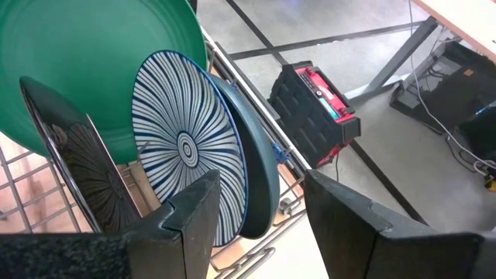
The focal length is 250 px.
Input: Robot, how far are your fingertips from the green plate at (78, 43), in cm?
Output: 29 centimetres
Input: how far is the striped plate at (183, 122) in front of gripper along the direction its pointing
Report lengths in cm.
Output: 17 centimetres
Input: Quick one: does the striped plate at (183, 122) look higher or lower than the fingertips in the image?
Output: higher
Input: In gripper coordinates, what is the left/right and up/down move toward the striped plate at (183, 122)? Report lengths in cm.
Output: 8 centimetres to the left; 3 centimetres down
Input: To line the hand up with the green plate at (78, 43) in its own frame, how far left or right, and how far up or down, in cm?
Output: 20 centimetres to the left; 6 centimetres up
